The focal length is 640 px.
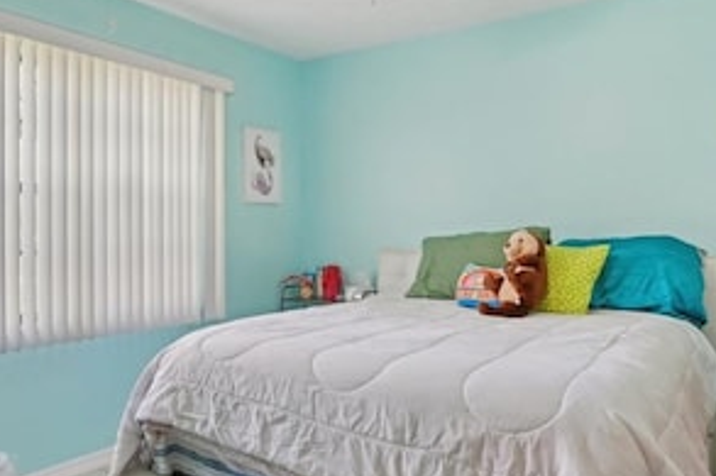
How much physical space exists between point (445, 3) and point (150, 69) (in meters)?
1.63

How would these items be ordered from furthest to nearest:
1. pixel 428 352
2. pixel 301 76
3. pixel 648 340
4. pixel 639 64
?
1. pixel 301 76
2. pixel 639 64
3. pixel 648 340
4. pixel 428 352

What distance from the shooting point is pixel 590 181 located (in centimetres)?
373

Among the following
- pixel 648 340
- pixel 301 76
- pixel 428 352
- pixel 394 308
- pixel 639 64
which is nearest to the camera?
pixel 428 352

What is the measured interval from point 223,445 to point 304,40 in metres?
2.88

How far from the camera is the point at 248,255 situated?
4096mm

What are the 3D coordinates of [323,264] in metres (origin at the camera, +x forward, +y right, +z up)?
(4.55, -0.29, -0.19)

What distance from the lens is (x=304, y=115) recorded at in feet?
15.1

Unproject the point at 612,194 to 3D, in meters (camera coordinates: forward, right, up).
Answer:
(3.68, 1.26, 0.23)

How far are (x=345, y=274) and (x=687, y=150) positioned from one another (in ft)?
6.68

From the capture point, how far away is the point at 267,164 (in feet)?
13.9

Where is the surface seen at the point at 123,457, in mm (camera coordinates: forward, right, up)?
(2142, -833, -771)

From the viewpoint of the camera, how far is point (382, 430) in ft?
5.55

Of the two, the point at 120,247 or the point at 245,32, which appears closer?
the point at 120,247

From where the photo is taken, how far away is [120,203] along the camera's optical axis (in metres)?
3.12

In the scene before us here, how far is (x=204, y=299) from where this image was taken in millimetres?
3654

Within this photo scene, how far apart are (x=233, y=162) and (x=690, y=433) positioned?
278 cm

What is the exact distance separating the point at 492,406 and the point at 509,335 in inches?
29.2

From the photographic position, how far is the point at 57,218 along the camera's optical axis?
2.76 m

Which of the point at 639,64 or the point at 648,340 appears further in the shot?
the point at 639,64

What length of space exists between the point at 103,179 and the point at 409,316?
160cm

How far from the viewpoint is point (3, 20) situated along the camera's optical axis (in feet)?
7.99

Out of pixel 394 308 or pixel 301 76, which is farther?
pixel 301 76
